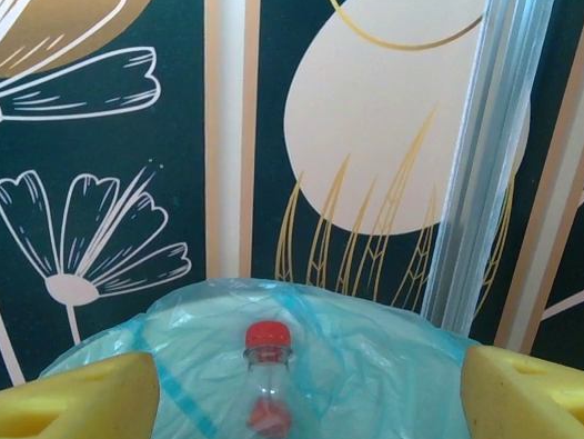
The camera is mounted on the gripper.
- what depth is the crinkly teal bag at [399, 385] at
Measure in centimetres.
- 28.3cm.
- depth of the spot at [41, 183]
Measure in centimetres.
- About 33.9cm.
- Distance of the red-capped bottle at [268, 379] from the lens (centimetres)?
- Close to 27.0cm.
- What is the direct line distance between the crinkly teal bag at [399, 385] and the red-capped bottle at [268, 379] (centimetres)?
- It comes to 8.5cm.
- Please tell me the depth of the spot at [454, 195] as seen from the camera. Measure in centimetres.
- Its depth is about 45.7cm.
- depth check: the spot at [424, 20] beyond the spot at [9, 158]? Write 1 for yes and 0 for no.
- 1
